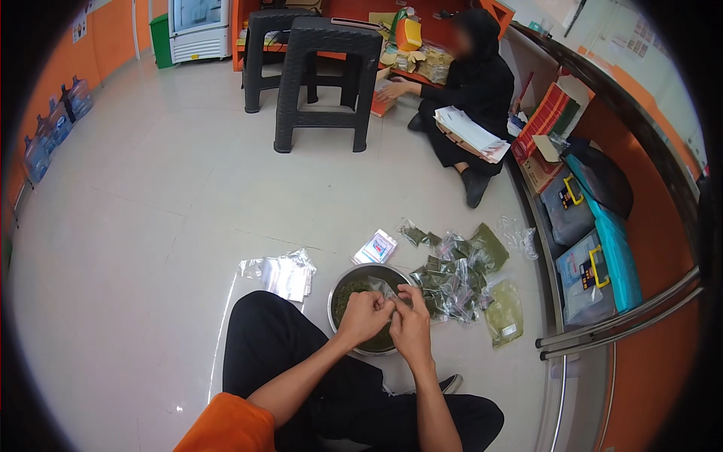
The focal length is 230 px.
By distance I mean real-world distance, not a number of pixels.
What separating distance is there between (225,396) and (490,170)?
42.67 inches

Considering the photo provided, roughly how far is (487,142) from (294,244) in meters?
0.891

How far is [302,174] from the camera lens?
0.766m

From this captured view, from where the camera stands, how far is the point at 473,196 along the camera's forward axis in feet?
2.652

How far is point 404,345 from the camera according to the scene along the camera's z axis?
1.181 ft

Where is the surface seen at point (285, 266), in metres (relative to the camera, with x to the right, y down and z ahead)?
(-0.203, 0.085, 0.591)

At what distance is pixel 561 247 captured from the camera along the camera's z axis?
0.729m

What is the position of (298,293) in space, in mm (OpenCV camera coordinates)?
(-162, 152, 572)

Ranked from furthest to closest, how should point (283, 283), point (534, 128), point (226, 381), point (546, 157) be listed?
point (534, 128) → point (546, 157) → point (283, 283) → point (226, 381)

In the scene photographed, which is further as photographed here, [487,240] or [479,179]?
[479,179]

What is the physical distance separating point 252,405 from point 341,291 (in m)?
0.351

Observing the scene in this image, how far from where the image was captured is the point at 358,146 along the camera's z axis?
849 mm

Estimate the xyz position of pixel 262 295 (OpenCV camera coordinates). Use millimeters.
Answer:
(-190, 118, 408)

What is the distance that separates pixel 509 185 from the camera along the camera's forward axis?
3.462ft

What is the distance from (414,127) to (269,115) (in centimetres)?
67.2

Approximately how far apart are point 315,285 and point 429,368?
0.356 meters

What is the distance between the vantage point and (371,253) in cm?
65.5

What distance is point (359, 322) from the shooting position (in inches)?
14.48

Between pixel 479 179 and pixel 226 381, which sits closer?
pixel 226 381

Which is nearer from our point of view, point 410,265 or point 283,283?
point 283,283

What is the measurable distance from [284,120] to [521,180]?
113.0 cm

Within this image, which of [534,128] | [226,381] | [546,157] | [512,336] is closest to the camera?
[226,381]

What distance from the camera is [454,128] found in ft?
2.763
